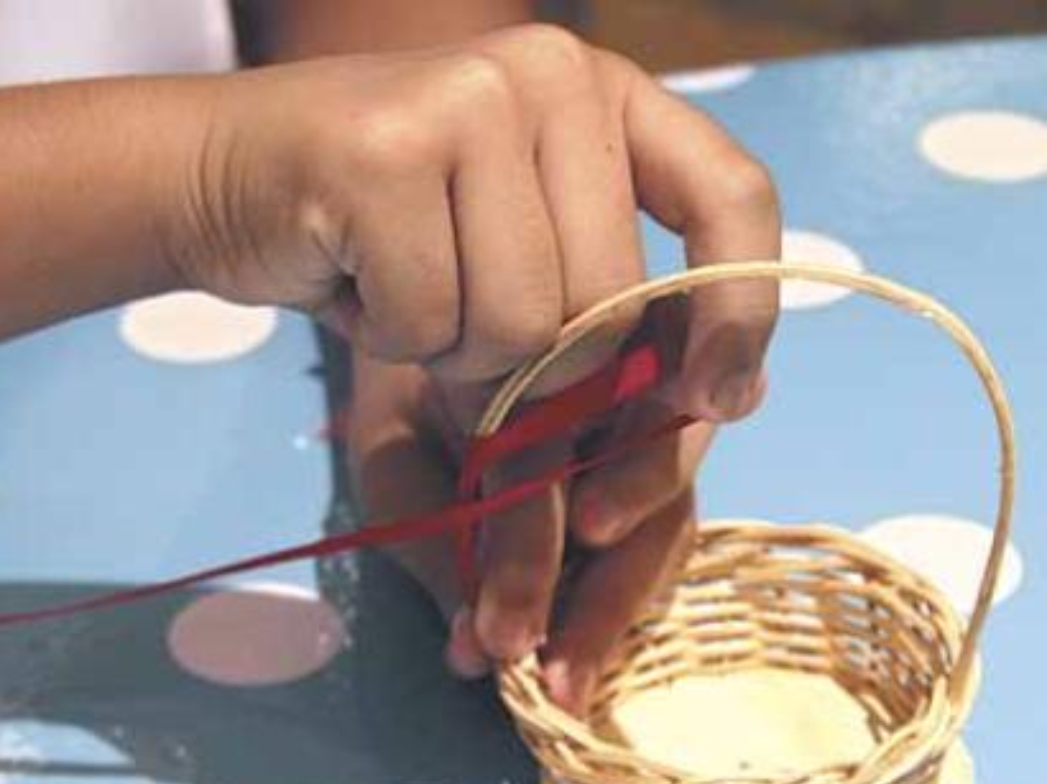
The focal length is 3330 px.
**Does the basket handle near (826, 277) surpass 45 millimeters in width?**
yes

**For this image, determine the depth of the basket handle near (826, 277). Measure in millimeters. Just the number.**
617

